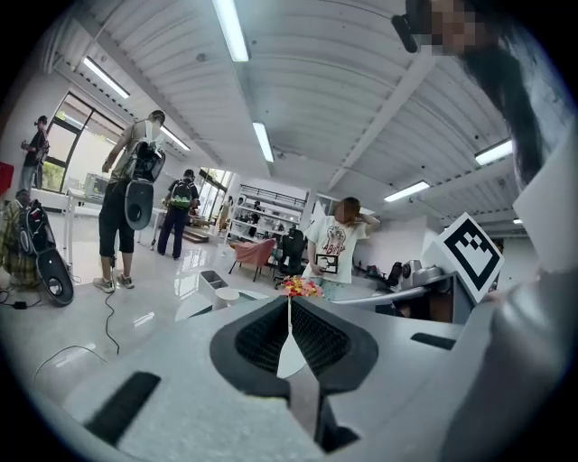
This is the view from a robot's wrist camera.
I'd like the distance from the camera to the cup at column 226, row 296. It's 0.388 m away.
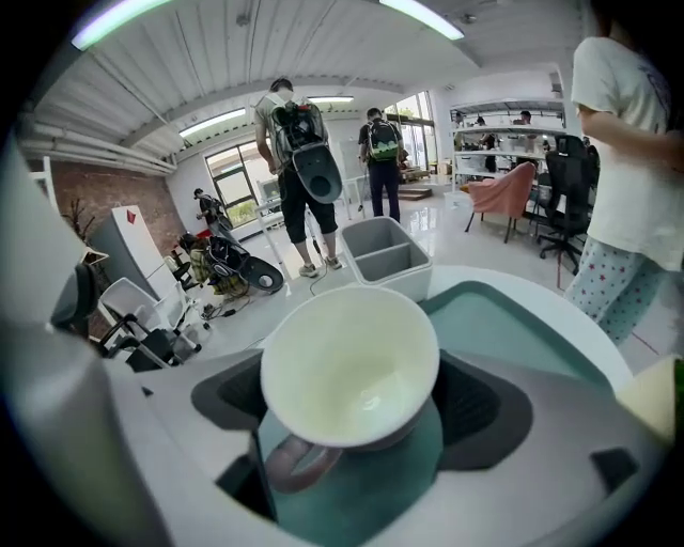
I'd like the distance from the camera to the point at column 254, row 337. It's 1.089 m away.
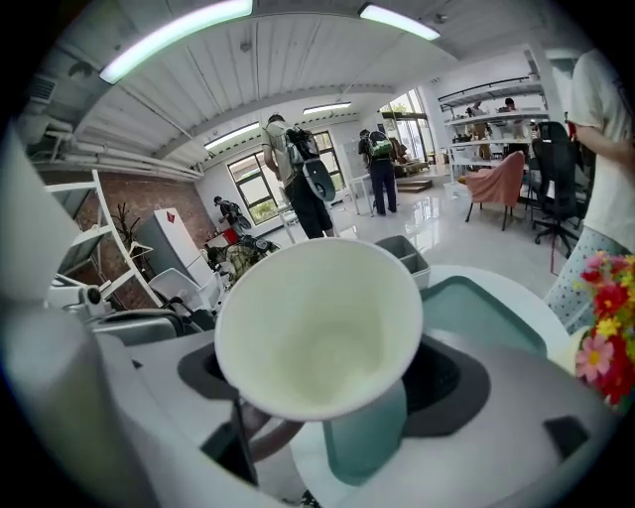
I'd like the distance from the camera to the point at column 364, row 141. It's 2.076 m away.
